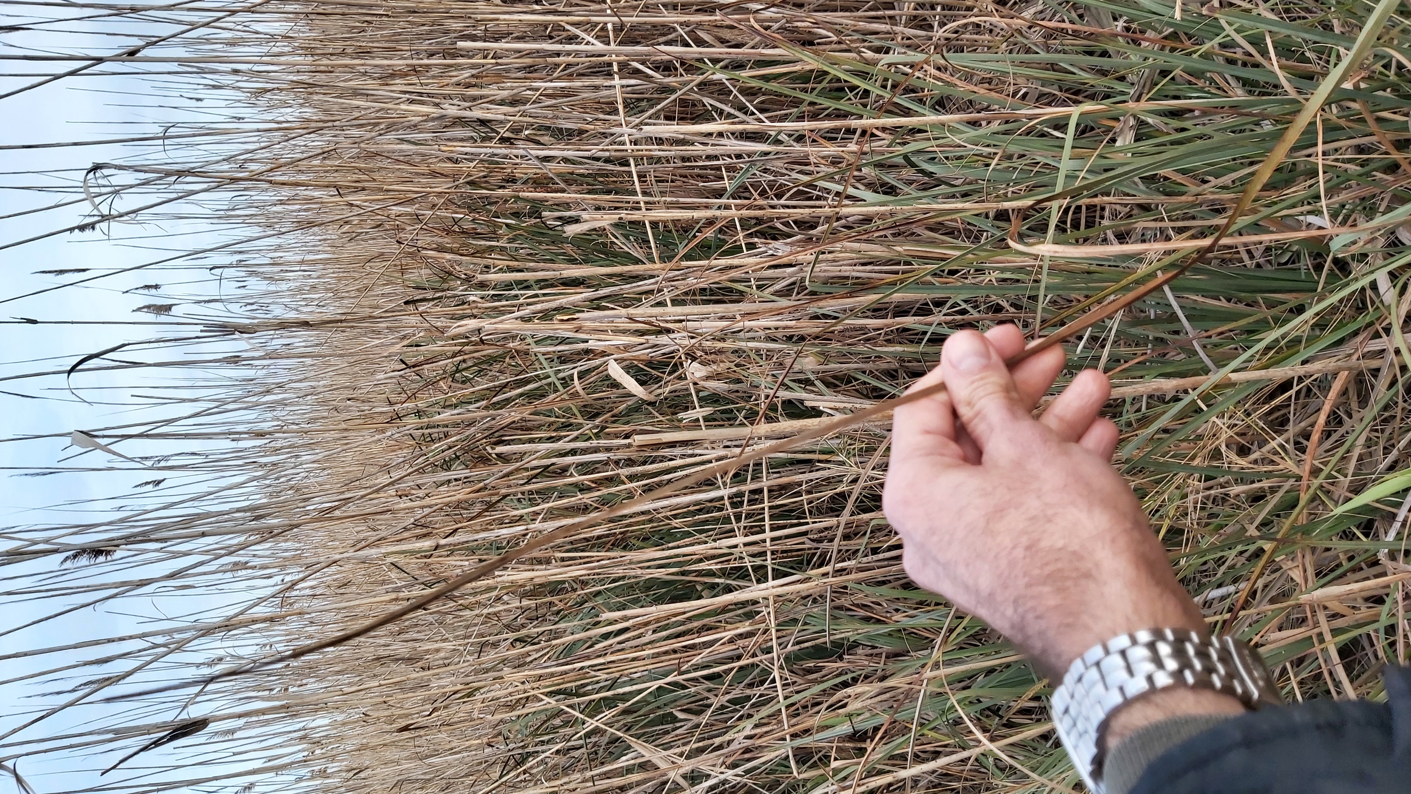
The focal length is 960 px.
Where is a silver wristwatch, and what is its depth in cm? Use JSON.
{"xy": [1149, 674], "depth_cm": 30.6}
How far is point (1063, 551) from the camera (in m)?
0.331
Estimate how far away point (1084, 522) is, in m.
0.335
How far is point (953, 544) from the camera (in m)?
0.347
